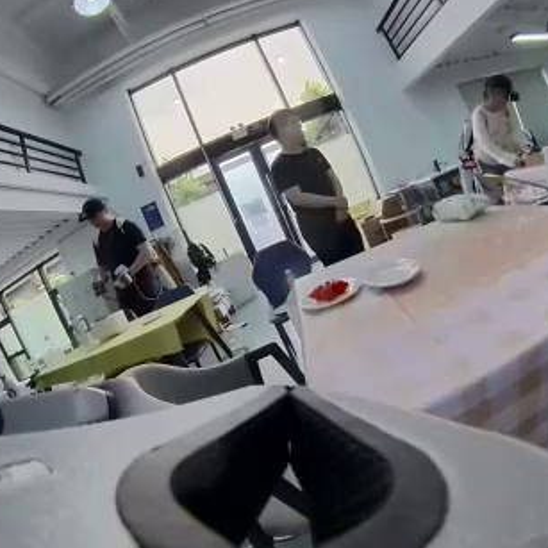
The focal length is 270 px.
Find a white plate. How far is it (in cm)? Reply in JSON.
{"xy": [400, 272], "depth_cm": 56.2}
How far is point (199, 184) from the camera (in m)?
4.282
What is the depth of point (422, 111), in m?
4.309
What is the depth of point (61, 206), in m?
3.074
